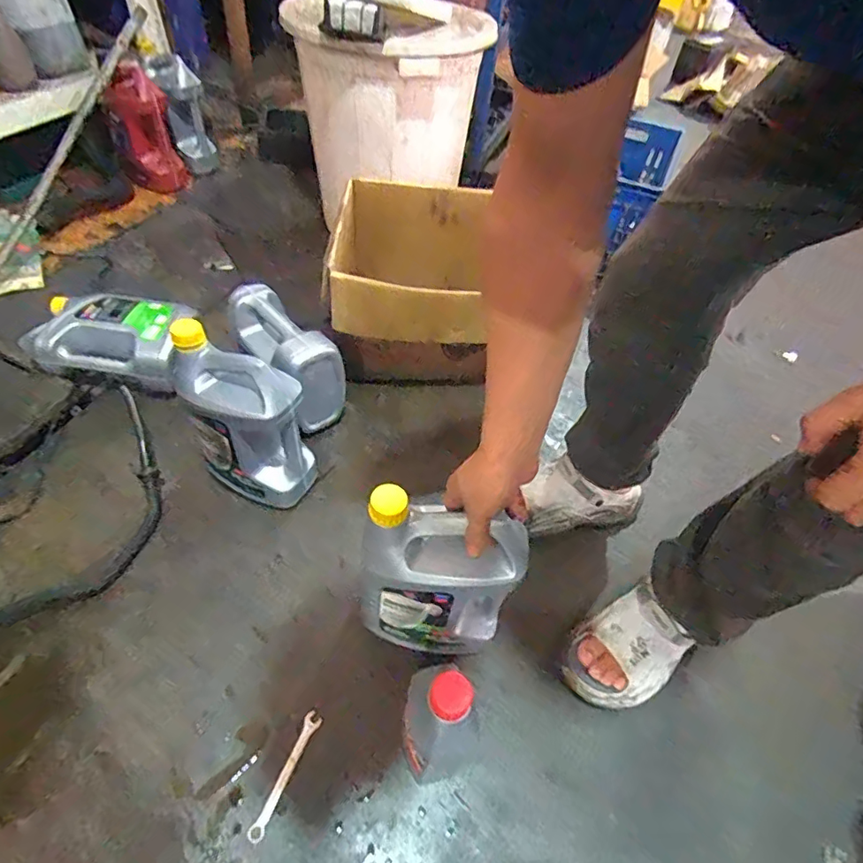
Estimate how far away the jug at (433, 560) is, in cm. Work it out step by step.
Endpoints: (439, 496), (441, 655)
Actual size ≈ 20.6 cm
Size in pixels = sqrt((441 - 439)^2 + (655 - 496)^2) = 159 px
Focal length ≈ 520 px
Depth = focal length * actual size / size in pixels = 520 * 20.6 / 159 = 67.4 cm
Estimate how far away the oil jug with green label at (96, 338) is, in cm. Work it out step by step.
Endpoints: (17, 342), (170, 371)
Actual size ≈ 31.4 cm
Size in pixels = sqrt((170 - 17)^2 + (371 - 342)^2) = 156 px
Depth = focal length * actual size / size in pixels = 520 * 31.4 / 156 = 104.7 cm
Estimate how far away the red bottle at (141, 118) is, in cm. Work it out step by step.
Endpoints: (124, 59), (165, 194)
Actual size ≈ 37.7 cm
Size in pixels = sqrt((165 - 124)^2 + (194 - 59)^2) = 141 px
Depth = focal length * actual size / size in pixels = 520 * 37.7 / 141 = 139.0 cm
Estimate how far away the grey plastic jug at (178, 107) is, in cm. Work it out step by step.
Endpoints: (163, 54), (210, 174)
Actual size ≈ 35.2 cm
Size in pixels = sqrt((210 - 163)^2 + (174 - 54)^2) = 129 px
Depth = focal length * actual size / size in pixels = 520 * 35.2 / 129 = 141.9 cm
